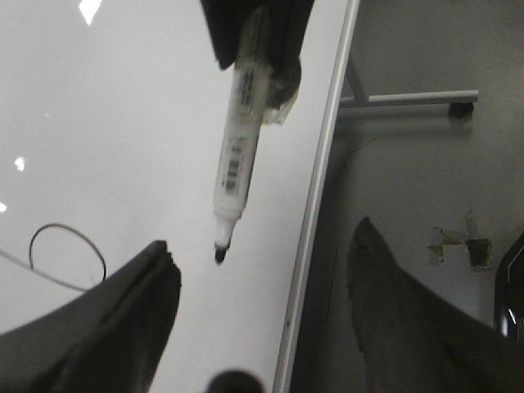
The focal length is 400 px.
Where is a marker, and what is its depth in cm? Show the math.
Location: (251, 74)
Opposite edges: (224, 132), (258, 138)
Size in pixels = √((258 − 224)² + (138 − 132)²) = 35 px
True size ≈ 1.4 cm
Depth = focal length × true size / size in pixels = 400 × 1.4 / 35 = 16.0 cm
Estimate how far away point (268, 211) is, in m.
0.401
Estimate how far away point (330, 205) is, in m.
1.167
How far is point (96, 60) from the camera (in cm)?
33.7
